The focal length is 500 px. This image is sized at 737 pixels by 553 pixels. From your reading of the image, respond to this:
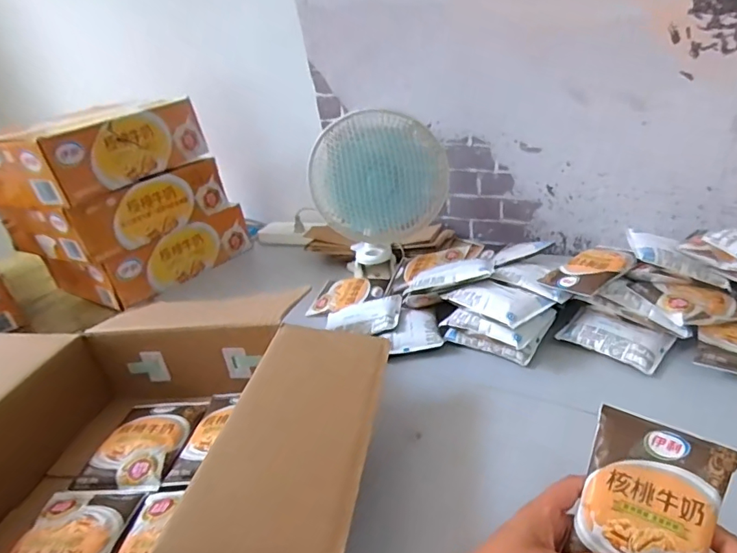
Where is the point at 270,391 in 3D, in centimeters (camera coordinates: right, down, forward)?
(-9.3, 11.4, 50.2)

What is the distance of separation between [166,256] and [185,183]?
149 millimetres

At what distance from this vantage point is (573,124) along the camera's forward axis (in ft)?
2.567

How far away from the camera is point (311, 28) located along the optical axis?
3.110 feet

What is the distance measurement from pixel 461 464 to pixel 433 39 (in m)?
0.685

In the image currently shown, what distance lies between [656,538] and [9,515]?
0.647 meters

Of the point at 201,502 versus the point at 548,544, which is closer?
the point at 548,544

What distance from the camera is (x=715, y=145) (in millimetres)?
683

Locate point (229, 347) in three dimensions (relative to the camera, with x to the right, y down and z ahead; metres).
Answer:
(-0.172, 0.092, 0.658)

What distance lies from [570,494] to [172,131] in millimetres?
898

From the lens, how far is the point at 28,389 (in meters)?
0.616

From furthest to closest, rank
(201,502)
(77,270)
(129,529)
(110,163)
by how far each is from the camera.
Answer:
(77,270)
(110,163)
(129,529)
(201,502)

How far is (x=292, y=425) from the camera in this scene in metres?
0.471

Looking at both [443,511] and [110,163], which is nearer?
[443,511]

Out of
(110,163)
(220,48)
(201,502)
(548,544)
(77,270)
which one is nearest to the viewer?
(548,544)

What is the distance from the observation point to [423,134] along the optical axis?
768mm

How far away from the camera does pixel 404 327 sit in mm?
713

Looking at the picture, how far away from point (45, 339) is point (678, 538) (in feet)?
2.615

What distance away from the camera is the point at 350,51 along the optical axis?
0.938m

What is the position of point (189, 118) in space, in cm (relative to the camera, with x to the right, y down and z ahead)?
(-32.7, -29.4, 99.6)

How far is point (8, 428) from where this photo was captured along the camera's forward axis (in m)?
0.594

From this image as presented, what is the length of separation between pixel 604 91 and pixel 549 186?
0.175 m

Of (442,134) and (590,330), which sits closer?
(590,330)
